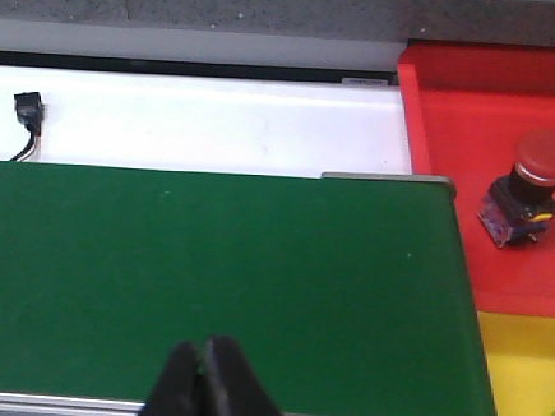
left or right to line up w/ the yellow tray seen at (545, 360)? right
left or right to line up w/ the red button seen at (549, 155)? right
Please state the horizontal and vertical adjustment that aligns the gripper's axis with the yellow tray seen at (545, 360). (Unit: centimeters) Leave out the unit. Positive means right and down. 19.9, 13.9
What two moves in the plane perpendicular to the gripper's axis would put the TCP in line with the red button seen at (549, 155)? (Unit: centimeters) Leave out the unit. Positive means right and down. 20.1, 2.6
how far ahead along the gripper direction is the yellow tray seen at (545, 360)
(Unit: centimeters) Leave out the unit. 22.4
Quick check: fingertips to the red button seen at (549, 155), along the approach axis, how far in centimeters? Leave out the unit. 26.7
